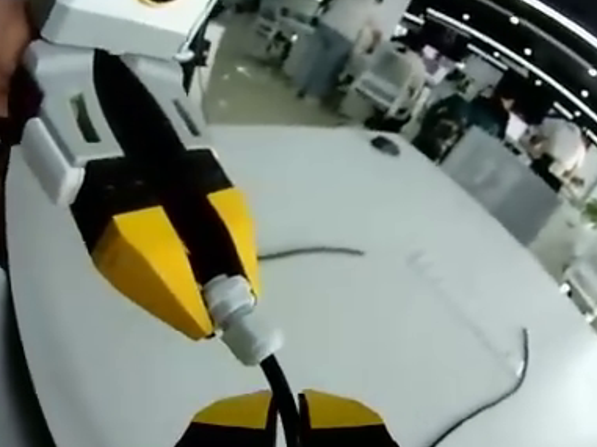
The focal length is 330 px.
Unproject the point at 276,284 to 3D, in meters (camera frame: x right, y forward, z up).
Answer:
(-0.027, 0.404, -0.075)

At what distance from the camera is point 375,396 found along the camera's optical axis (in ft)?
1.085

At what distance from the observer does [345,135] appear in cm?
92.1

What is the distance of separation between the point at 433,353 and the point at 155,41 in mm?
468

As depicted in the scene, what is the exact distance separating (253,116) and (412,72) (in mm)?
1433

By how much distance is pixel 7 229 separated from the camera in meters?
0.282

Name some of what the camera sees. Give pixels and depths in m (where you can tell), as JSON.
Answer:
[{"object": "cable", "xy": [281, 397]}, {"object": "gland", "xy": [238, 314], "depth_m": 0.110}]

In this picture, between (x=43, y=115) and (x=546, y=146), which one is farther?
(x=546, y=146)

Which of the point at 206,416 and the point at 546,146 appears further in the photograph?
the point at 546,146

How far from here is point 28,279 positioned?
0.259 metres

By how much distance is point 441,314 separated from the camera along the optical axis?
1.593 ft

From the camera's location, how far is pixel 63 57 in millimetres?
95

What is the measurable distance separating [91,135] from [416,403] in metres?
0.407

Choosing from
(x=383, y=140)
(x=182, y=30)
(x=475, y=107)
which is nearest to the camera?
(x=182, y=30)

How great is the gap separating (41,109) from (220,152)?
51.0 centimetres

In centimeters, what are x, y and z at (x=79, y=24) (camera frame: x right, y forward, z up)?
(-8.3, 9.0, 7.8)

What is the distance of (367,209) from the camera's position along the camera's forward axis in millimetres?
641

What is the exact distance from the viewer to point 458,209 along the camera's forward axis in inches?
34.27
